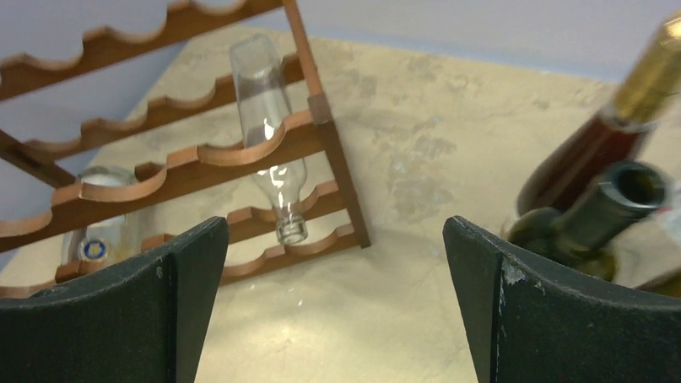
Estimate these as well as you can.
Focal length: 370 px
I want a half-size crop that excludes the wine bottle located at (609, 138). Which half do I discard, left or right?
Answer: right
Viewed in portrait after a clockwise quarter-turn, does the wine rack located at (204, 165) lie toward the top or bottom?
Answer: top
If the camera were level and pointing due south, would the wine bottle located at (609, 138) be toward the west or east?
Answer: west
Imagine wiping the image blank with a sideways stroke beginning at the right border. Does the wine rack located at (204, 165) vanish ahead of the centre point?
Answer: no
